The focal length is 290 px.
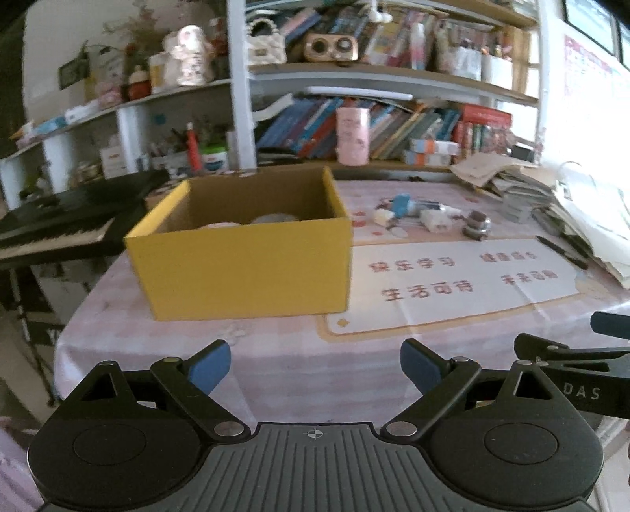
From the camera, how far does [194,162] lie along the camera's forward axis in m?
0.71

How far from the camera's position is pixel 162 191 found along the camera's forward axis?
2.054ft

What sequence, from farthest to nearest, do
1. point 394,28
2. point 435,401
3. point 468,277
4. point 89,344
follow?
point 394,28
point 468,277
point 89,344
point 435,401

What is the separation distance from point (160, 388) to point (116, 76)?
1.15 m

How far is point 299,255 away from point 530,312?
311 mm

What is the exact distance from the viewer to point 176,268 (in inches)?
11.03

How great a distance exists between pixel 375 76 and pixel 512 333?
0.73 m

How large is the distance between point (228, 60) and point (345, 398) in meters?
0.85

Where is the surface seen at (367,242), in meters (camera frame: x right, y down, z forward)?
(0.083, -0.047, 0.473)

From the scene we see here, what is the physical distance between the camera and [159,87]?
0.62 m

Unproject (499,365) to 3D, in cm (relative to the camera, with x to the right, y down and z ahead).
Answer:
(24.1, 12.5, 32.0)

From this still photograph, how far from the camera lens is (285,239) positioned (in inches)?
10.73

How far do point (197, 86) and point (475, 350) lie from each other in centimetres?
82.5

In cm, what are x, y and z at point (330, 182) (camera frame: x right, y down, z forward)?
(1.8, -11.6, 37.4)

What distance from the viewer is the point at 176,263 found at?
277 millimetres

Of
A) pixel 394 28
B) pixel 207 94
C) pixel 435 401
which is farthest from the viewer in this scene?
pixel 207 94

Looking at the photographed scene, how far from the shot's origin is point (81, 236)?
0.53m

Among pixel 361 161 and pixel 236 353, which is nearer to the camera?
pixel 236 353

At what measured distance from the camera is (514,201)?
0.57m

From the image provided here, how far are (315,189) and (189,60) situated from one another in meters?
0.51

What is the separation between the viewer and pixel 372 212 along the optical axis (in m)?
0.57

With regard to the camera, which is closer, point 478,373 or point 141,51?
point 478,373

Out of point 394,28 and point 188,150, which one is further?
point 188,150
